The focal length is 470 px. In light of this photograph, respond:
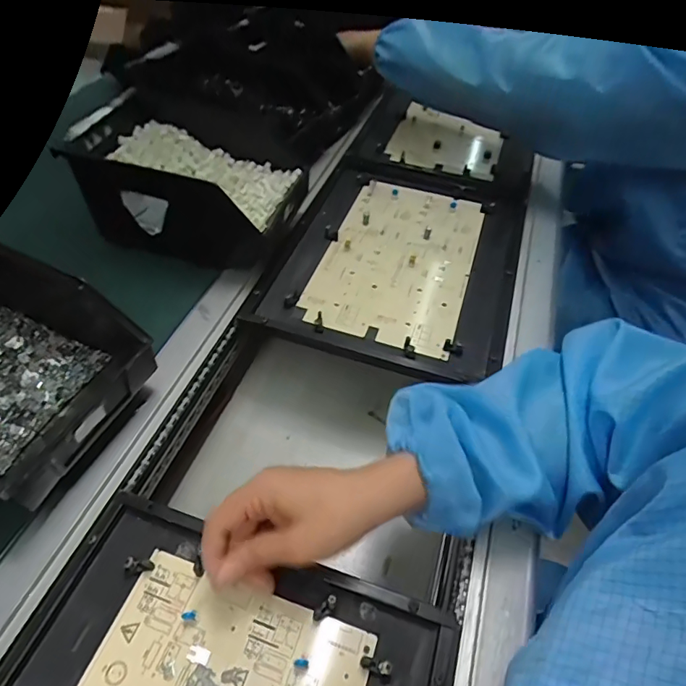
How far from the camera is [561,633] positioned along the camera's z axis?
0.23 meters

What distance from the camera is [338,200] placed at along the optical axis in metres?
0.64

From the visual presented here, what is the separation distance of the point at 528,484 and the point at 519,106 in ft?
1.36

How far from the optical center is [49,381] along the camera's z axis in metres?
0.42

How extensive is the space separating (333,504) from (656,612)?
0.17m

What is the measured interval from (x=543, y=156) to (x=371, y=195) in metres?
0.24

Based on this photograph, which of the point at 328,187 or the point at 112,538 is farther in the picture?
the point at 328,187

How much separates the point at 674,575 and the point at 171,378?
1.295ft

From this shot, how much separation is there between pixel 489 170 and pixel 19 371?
2.111ft

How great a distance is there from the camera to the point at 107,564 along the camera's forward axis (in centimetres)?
34.8

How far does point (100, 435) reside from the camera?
0.39m

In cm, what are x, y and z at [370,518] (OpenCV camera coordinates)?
(1.8, 11.3, 30.5)

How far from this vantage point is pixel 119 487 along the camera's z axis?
38.5 centimetres

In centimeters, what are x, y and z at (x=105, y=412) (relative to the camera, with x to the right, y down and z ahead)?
(-18.9, 5.5, 37.6)

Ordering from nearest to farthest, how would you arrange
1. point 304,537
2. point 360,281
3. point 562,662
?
point 562,662, point 304,537, point 360,281

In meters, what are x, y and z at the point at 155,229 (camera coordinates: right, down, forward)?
(-0.204, -0.124, 0.516)

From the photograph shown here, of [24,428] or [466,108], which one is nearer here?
[24,428]

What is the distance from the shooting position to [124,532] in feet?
1.19

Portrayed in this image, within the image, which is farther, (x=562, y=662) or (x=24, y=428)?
(x=24, y=428)

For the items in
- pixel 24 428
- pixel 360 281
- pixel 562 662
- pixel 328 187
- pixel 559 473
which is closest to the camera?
pixel 562 662

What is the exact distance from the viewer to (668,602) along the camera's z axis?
0.21 m

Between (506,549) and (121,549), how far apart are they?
0.29 metres

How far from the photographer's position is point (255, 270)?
1.704 ft
